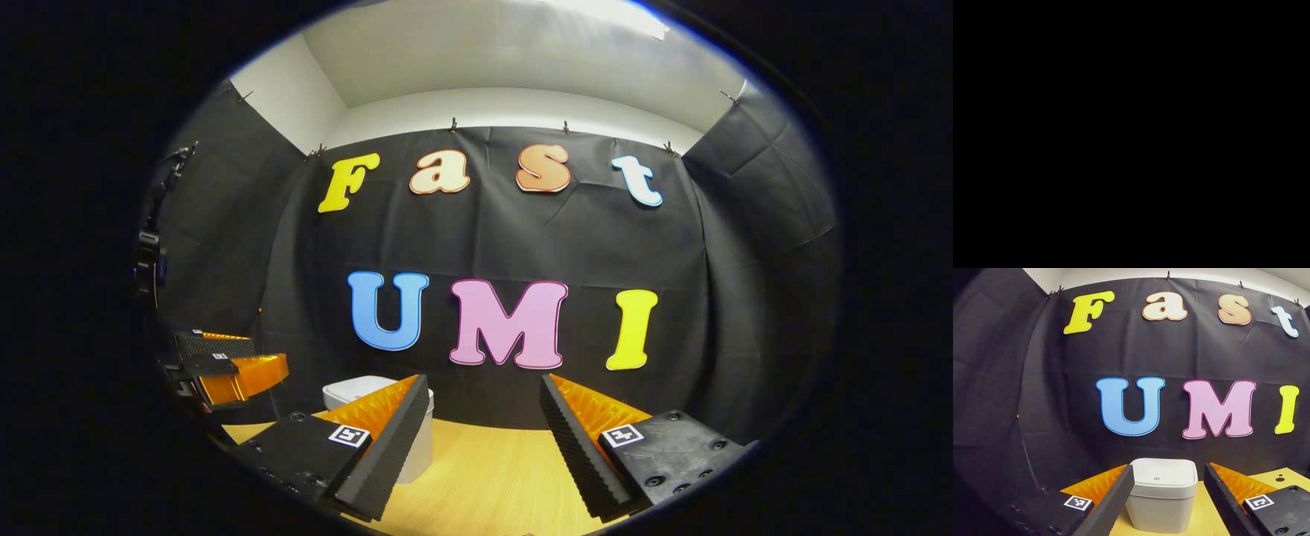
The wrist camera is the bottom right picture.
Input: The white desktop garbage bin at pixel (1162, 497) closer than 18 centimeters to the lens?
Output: Nope.
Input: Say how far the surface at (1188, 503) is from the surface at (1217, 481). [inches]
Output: Approximately 12.6 inches.
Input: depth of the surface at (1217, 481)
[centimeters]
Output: Approximately 9.9 centimeters.
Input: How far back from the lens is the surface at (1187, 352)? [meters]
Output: Approximately 0.675 meters.
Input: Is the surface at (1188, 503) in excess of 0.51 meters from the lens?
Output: Nope.
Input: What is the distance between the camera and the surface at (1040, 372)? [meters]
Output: Approximately 0.806 meters.
